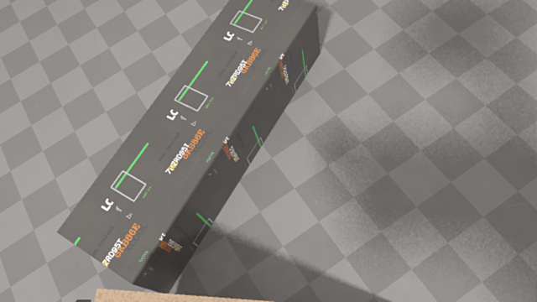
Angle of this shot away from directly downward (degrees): 25°
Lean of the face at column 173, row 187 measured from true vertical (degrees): 90°
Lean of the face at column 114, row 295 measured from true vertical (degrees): 58°
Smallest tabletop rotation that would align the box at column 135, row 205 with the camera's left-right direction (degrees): 59°
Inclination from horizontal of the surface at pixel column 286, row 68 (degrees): 90°
